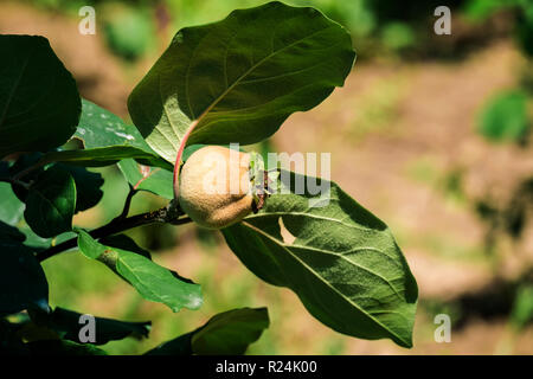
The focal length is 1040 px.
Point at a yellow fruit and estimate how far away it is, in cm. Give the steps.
Position in the image: (216, 186)
Edge pixels: (213, 227), (218, 146)
Span in pixels = sqrt((218 - 213)^2 + (227 - 146)^2) = 81 px
Real span: about 3.6 cm
Depth = focal length * real span / span in pixels = 1040 * 3.6 / 81 = 46.2 cm
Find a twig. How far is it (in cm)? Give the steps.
Position in the image: (126, 205)
Edge pixels: (116, 222), (133, 187)
Span in pixels = sqrt((133 - 116)^2 + (222 - 187)^2) = 39 px
Real span: about 1.9 cm
Depth = focal length * real span / span in pixels = 1040 * 1.9 / 39 = 50.7 cm
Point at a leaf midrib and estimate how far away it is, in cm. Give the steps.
Position in the image: (326, 282)
Edge pixels: (243, 222), (408, 345)
Span in pixels = sqrt((408 - 243)^2 + (345 - 222)^2) = 206 px
Real span: about 9.6 cm
Depth = focal length * real span / span in pixels = 1040 * 9.6 / 206 = 48.5 cm
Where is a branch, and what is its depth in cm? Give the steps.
Position in the image: (121, 226)
Edge pixels: (36, 255), (182, 211)
Span in pixels = sqrt((182 - 36)^2 + (255 - 211)^2) = 152 px
Real span: about 7.2 cm
Depth = focal length * real span / span in pixels = 1040 * 7.2 / 152 = 49.3 cm
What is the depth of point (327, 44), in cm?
45.3
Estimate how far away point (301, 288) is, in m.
0.501
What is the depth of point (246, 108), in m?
0.475
